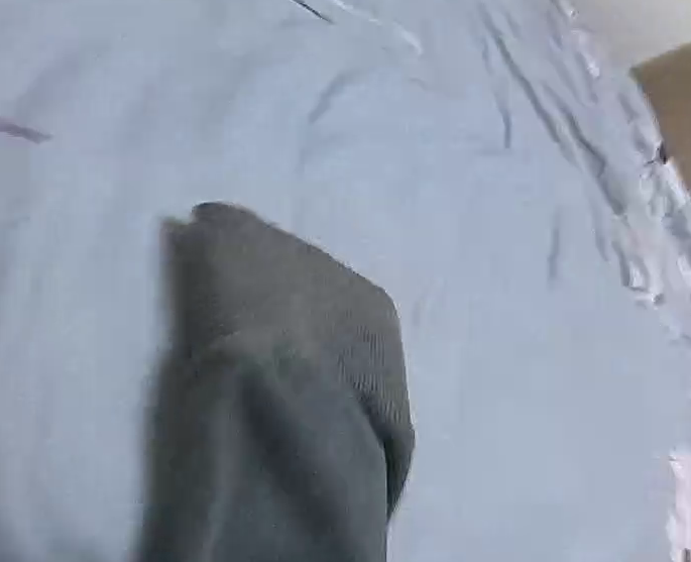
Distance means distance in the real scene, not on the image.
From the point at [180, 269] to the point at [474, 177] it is 24.4 cm.
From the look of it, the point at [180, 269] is 20.1 cm from the camera.
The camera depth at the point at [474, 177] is 39.1 cm.
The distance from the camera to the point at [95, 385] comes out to 16.5 cm.
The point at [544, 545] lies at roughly 31.5 cm from the camera.
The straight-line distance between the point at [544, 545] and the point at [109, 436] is 25.9 cm.
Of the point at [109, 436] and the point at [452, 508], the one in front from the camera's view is the point at [109, 436].
